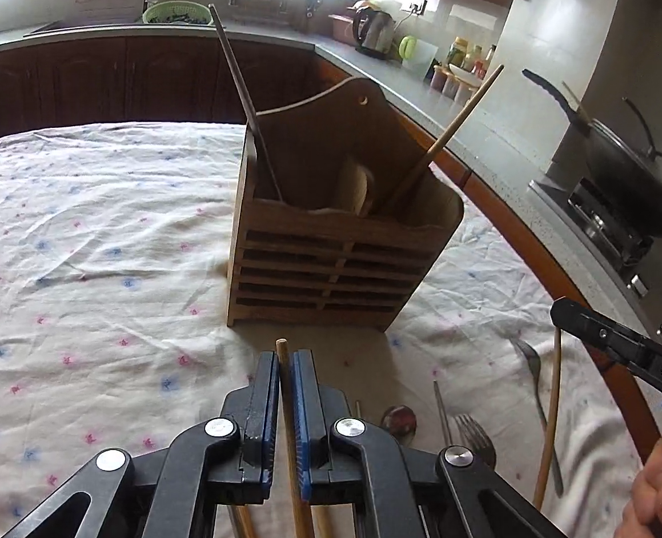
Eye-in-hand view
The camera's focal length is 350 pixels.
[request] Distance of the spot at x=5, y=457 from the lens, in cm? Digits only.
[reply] 12.4
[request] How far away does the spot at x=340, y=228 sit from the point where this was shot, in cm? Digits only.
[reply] 21.5
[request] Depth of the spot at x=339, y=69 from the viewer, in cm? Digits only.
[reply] 105.8
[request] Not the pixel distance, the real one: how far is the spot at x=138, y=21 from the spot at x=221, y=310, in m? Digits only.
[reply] 1.528
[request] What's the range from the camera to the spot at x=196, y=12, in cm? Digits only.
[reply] 114.2
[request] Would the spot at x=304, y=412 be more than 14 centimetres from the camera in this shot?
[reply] Nope
